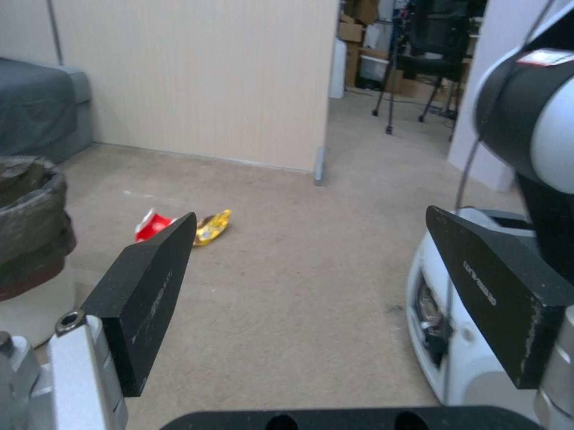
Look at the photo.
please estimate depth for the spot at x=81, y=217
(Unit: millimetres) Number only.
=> 1068
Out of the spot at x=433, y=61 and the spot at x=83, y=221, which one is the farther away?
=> spot at x=433, y=61
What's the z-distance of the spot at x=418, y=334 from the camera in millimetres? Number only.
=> 715
